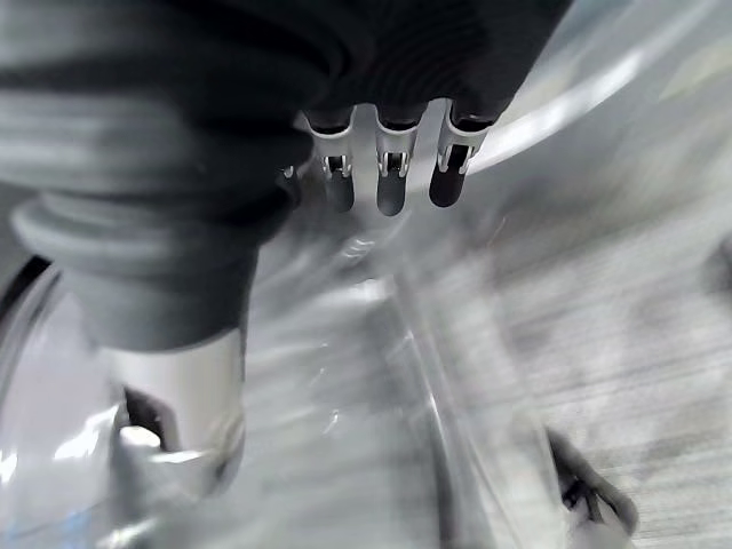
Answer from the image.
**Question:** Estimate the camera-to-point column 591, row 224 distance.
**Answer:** approximately 52 centimeters

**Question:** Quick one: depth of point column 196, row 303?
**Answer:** approximately 7 centimeters

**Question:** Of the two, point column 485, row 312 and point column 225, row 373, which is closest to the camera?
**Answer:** point column 225, row 373

